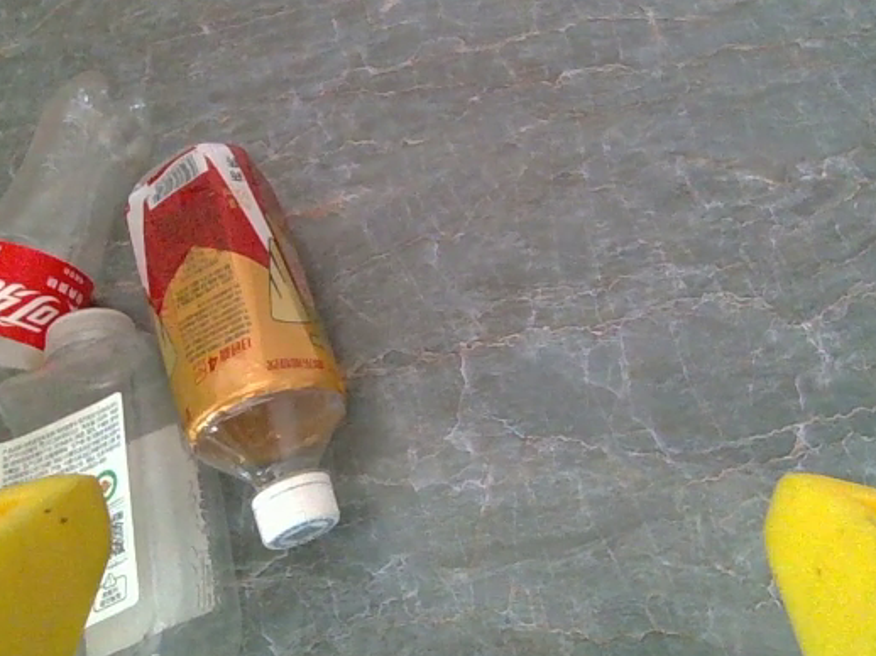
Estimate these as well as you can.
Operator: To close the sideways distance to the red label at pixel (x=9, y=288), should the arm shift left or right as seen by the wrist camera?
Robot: Left.
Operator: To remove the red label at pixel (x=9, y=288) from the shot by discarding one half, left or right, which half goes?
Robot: Left.
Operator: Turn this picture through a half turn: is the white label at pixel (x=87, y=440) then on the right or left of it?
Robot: Right.
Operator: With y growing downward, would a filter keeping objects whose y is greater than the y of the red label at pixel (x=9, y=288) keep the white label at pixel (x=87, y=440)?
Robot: Yes.
